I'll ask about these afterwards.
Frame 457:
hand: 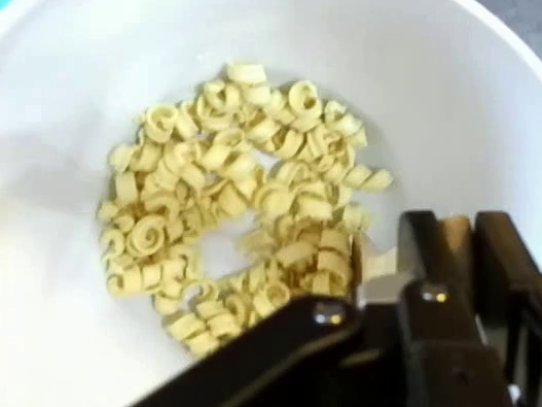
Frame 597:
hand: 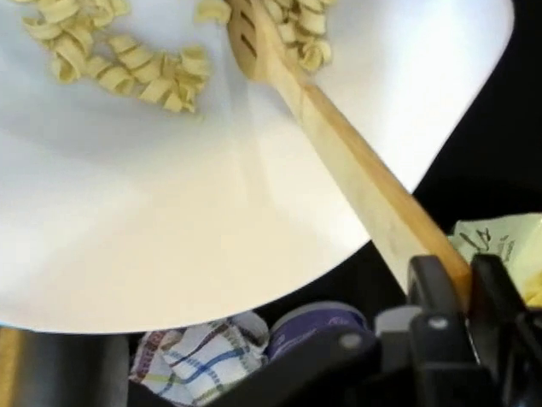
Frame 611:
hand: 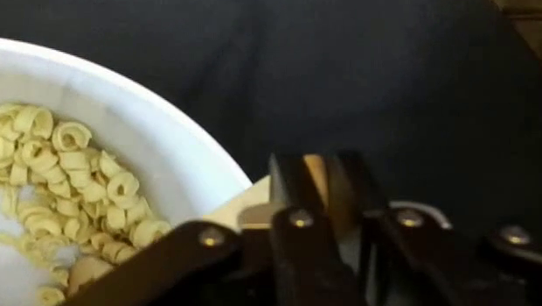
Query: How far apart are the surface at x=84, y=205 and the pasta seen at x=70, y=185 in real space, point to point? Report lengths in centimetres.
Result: 1.6 centimeters.
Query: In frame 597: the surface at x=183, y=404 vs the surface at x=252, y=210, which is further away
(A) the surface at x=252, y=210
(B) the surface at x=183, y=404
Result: B
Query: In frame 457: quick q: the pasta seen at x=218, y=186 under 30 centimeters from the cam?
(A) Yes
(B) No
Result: B
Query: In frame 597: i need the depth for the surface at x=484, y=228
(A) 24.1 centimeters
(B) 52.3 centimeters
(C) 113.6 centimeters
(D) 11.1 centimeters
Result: B
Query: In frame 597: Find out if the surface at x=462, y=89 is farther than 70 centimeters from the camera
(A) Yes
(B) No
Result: B
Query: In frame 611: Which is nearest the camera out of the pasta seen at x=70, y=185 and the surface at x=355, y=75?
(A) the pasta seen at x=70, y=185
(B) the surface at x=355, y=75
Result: A
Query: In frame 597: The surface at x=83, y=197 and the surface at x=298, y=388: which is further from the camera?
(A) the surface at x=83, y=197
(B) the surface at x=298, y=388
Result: A
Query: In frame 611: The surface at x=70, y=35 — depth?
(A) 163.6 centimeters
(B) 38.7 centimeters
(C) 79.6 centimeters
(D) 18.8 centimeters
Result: B
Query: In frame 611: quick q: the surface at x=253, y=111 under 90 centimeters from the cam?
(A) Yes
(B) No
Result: A
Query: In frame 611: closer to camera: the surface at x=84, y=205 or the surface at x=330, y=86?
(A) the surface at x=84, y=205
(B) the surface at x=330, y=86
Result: A
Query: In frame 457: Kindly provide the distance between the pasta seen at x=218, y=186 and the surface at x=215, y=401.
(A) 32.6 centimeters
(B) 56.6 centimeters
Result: A
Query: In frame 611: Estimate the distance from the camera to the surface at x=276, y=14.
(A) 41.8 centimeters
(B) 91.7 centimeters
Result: A
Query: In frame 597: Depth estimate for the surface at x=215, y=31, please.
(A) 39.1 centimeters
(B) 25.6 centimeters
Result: A
